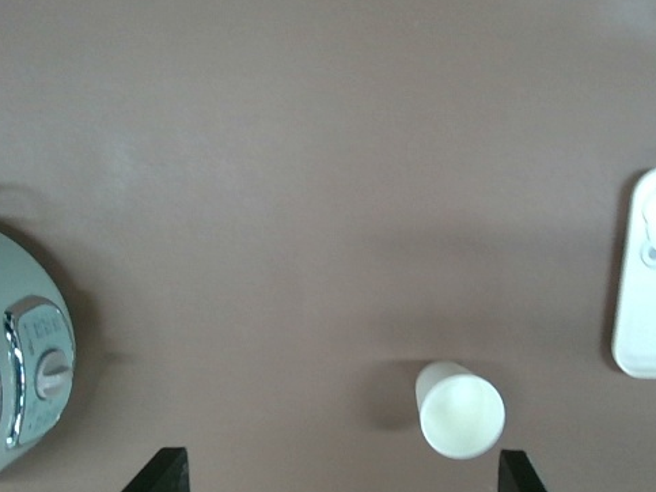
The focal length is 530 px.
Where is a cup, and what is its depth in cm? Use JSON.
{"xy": [461, 408], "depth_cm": 47.4}
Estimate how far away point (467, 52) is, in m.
0.510
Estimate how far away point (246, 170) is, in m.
0.505
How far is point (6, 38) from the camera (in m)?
0.468
